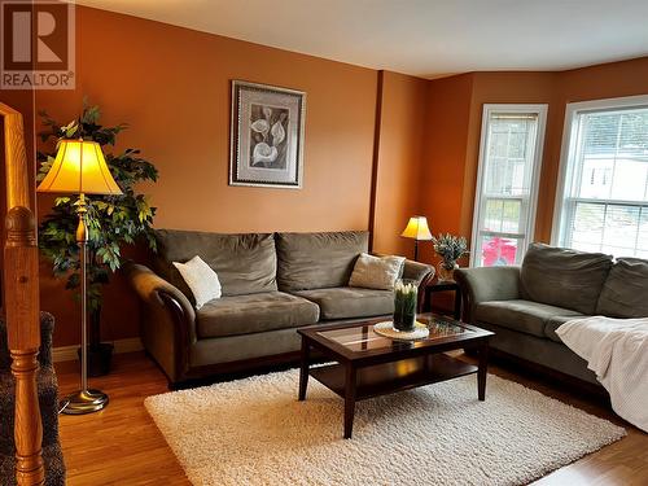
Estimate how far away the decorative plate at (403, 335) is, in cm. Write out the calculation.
Edge pixels: (373, 330), (429, 330)
Physical size ≈ 34.1 cm
Apparent size = 429 - 373 = 56 px
Focal length ≈ 460 px
Distance = focal length × physical size / apparent size = 460 × 34.1 / 56 = 280.1 cm
